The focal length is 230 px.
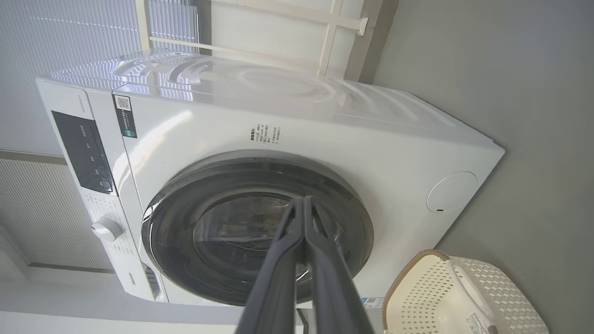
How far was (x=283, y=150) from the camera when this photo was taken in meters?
0.37

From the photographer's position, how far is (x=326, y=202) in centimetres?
38.2

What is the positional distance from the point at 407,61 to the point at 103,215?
96.1 cm

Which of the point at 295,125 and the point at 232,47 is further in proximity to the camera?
the point at 232,47

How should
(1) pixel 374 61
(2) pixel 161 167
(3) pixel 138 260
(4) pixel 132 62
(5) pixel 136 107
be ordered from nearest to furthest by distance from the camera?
(5) pixel 136 107, (2) pixel 161 167, (4) pixel 132 62, (3) pixel 138 260, (1) pixel 374 61

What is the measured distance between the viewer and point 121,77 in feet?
1.17

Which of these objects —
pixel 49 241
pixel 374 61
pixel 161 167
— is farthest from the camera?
pixel 49 241

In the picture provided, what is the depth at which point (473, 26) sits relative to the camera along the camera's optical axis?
523 millimetres

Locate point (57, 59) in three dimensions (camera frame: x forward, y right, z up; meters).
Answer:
(0.919, -1.060, 0.474)

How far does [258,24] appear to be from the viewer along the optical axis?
37.85 inches

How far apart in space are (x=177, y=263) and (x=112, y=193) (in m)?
0.19

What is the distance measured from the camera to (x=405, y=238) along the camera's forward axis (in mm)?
502

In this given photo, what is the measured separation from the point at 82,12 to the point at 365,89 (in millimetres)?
1161

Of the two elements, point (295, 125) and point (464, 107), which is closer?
point (295, 125)

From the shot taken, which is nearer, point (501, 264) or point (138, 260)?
point (501, 264)

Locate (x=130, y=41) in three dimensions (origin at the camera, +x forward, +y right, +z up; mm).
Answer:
(916, -711, 535)

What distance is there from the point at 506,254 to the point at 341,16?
1004 mm

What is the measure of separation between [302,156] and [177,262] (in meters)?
0.36

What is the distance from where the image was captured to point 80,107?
32.1 centimetres

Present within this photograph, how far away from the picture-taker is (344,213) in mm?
391

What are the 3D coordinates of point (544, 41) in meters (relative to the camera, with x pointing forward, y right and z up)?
(0.366, 0.428, 0.221)

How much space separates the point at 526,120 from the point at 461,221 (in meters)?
0.24

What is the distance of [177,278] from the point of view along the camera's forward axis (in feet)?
1.60
